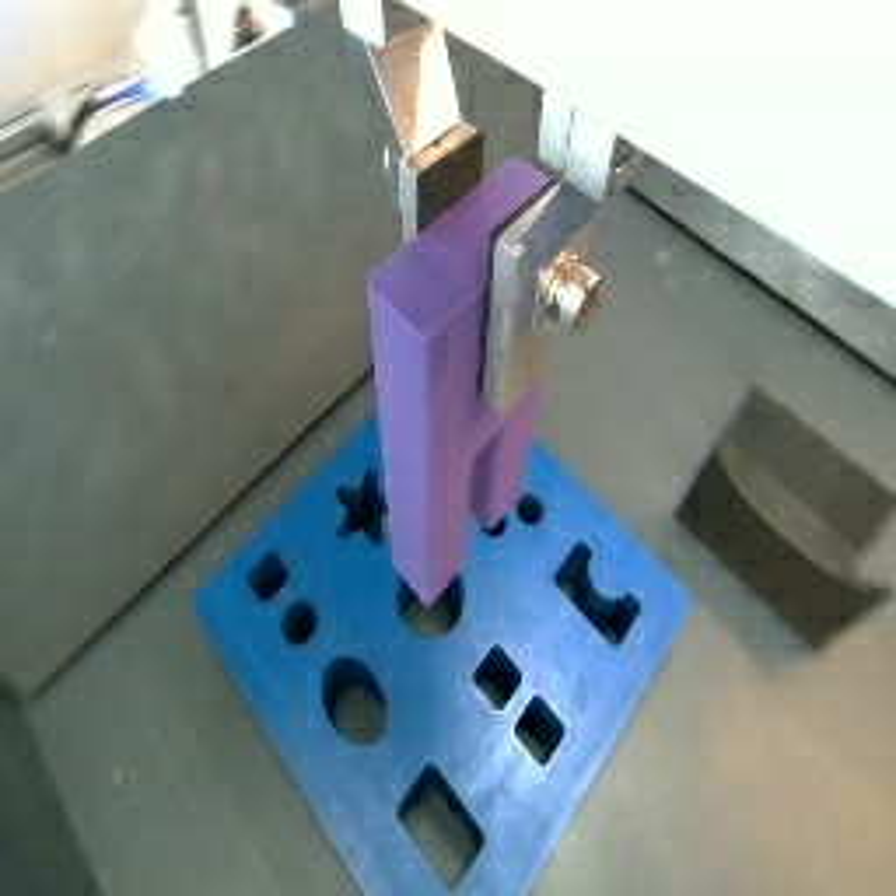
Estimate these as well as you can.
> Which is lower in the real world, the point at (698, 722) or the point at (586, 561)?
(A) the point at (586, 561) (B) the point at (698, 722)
B
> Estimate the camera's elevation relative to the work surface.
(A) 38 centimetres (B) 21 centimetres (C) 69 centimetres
A
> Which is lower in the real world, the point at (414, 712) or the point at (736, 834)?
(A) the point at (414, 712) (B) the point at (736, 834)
B
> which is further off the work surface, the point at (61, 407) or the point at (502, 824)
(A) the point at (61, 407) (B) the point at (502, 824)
A
